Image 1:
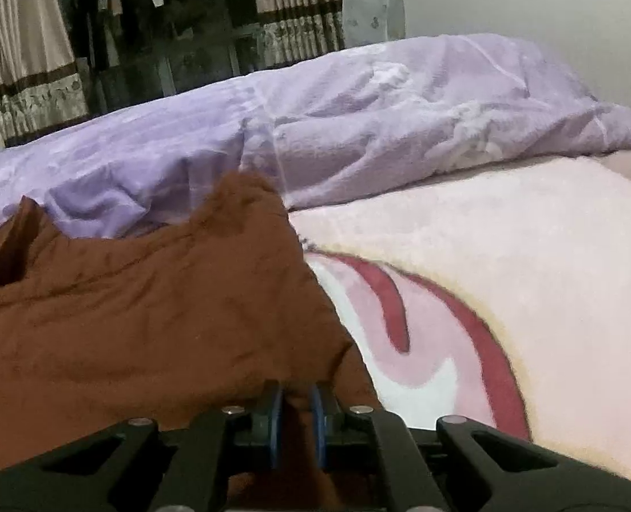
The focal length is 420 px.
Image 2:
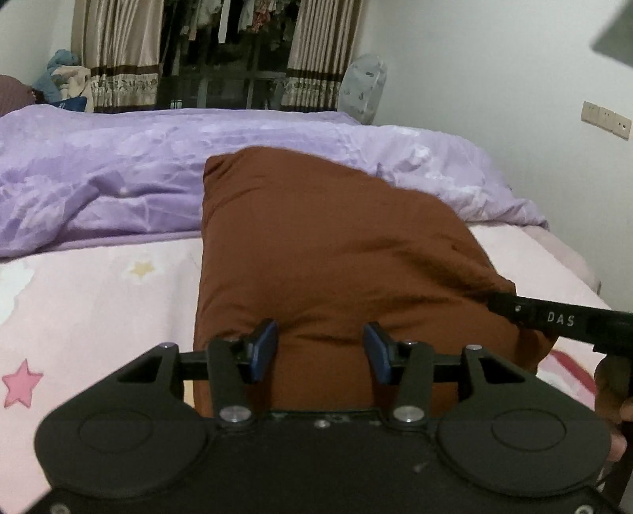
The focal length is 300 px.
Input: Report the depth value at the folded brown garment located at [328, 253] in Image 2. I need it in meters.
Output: 0.192
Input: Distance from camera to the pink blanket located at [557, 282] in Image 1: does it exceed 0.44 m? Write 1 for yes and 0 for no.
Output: 0
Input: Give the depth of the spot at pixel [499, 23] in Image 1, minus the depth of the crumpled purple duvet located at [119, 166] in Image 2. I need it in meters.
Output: 0.987
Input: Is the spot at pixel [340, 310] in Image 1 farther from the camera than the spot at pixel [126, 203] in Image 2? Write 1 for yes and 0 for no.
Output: 0
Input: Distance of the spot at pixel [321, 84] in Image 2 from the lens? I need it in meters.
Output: 2.127
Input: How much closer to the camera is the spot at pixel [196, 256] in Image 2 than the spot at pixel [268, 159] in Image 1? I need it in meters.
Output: 0.071
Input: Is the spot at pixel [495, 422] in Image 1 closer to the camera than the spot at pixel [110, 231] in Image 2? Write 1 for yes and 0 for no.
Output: 1
